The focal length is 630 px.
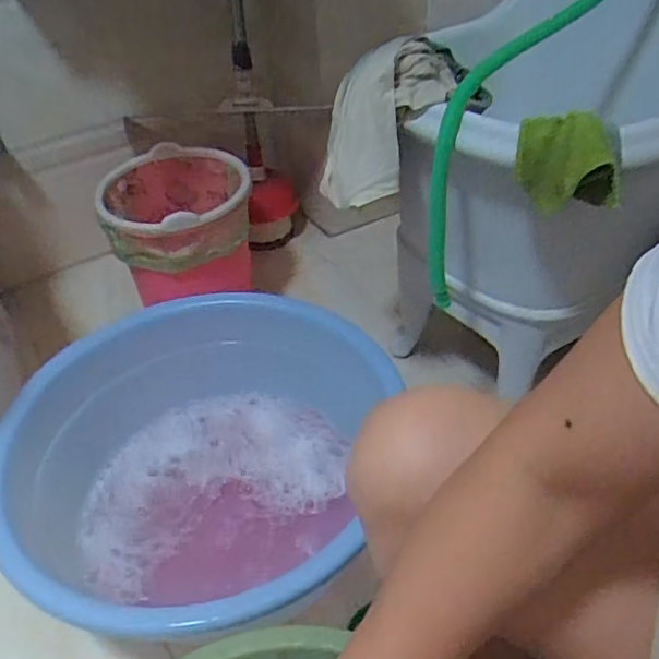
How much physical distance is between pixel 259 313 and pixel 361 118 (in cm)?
33.2

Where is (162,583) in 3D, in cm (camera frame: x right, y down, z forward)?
(-21.3, 32.2, 80.4)

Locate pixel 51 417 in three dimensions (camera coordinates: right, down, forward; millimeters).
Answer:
(-387, 123, 884)

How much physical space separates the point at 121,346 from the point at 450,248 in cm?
49.4

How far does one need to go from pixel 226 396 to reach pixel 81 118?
2.072ft

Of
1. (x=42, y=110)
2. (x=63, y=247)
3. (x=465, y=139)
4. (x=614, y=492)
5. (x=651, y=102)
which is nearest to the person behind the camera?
(x=614, y=492)

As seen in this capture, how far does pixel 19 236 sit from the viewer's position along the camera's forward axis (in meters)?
1.21

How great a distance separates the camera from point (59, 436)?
2.918 ft

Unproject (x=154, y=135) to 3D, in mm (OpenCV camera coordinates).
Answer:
(-361, -399, 1305)

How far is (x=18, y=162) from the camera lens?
1.22 metres

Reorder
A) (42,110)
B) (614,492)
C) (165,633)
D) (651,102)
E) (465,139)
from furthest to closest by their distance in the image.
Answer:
(42,110)
(651,102)
(465,139)
(165,633)
(614,492)

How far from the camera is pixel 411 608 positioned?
0.35 meters

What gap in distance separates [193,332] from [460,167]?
469 mm

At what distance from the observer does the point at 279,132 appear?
120.2 cm

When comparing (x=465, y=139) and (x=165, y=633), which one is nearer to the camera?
(x=165, y=633)

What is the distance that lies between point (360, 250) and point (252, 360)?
0.49 m

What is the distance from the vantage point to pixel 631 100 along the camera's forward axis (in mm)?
863

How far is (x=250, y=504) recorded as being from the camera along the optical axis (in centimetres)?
86.7

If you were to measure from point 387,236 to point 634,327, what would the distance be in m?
1.12

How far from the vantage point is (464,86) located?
27.20 inches

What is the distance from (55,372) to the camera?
886mm

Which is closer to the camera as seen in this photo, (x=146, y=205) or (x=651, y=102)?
(x=651, y=102)

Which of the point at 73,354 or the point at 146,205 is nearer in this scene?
the point at 73,354
